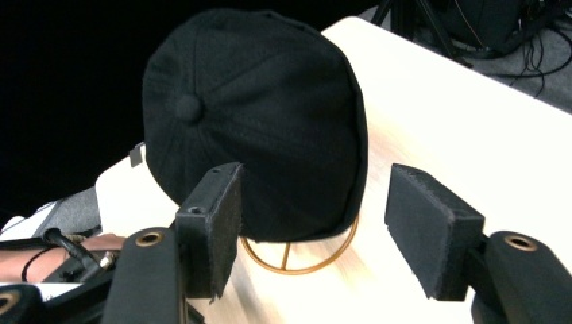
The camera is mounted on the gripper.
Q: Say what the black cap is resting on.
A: The black cap is resting on a gold-coloured wire stand.
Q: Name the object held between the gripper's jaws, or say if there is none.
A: Nothing is held
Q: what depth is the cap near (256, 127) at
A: 17.0 cm.
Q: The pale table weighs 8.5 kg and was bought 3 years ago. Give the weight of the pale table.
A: 8.5 kg
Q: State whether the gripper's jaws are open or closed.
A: Open
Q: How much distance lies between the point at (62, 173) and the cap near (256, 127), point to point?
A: 136.0 cm.
